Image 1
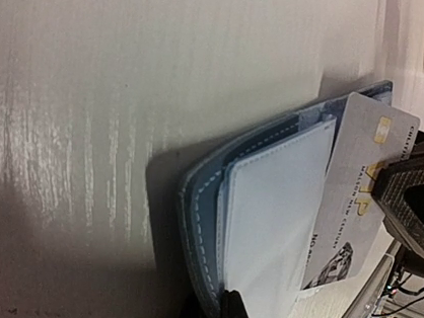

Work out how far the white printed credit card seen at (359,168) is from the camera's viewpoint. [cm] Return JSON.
{"estimate_cm": 14}
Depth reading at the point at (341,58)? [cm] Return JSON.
{"estimate_cm": 13}
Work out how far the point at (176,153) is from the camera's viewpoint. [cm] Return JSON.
{"estimate_cm": 7}
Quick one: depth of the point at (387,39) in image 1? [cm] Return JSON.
{"estimate_cm": 18}
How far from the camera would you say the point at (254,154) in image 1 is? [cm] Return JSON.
{"estimate_cm": 9}
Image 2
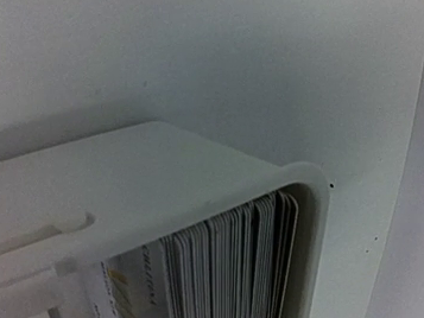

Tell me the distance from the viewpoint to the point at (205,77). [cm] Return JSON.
{"estimate_cm": 14}
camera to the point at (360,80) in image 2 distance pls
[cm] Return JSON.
{"estimate_cm": 20}
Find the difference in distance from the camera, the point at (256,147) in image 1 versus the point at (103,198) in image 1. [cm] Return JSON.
{"estimate_cm": 3}
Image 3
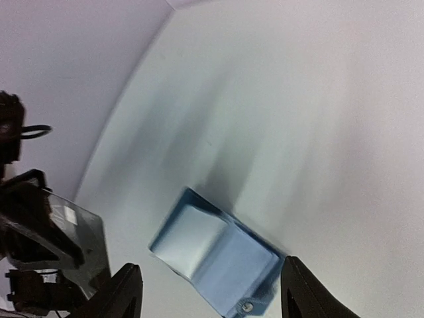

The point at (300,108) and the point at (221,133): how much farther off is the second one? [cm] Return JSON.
{"estimate_cm": 5}
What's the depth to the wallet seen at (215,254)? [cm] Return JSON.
{"estimate_cm": 24}
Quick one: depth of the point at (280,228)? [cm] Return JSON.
{"estimate_cm": 22}
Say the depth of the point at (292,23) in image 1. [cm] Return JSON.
{"estimate_cm": 10}
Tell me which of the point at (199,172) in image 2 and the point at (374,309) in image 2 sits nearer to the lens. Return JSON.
{"estimate": "point at (199,172) in image 2"}
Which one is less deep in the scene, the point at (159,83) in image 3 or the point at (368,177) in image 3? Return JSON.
{"estimate": "point at (368,177) in image 3"}
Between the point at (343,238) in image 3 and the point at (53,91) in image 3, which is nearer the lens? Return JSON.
{"estimate": "point at (343,238) in image 3"}
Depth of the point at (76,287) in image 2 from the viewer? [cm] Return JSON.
{"estimate_cm": 14}
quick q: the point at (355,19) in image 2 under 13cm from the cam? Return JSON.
{"estimate": false}
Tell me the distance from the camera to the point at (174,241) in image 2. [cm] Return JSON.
{"estimate_cm": 8}
